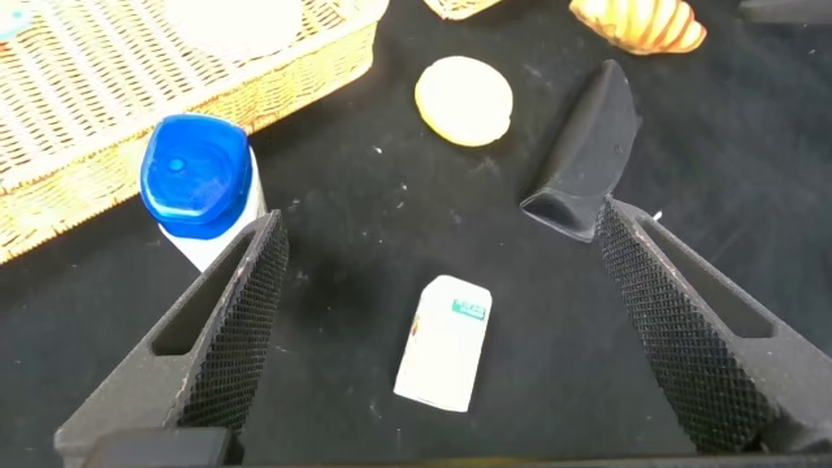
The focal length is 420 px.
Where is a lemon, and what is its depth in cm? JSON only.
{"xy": [463, 90], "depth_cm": 32.9}
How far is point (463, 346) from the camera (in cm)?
26.5
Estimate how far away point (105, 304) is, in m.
0.266
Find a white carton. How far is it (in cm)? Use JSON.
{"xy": [440, 359], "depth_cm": 26.0}
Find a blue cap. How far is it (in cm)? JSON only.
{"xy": [195, 183], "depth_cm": 14.3}
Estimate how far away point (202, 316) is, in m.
0.084
